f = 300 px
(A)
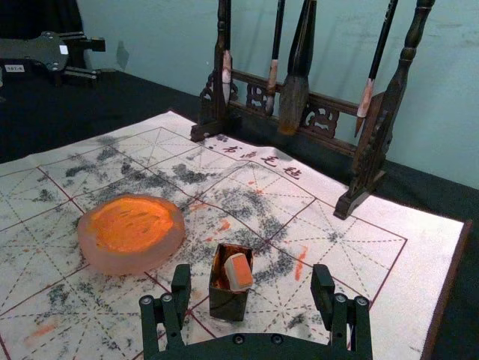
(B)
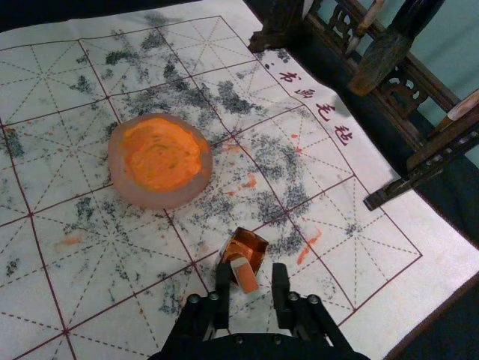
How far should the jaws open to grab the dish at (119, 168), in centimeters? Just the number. 9.3
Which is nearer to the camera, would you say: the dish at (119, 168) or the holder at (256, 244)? holder
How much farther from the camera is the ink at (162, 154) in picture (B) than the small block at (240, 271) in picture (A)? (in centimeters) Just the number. 9.9
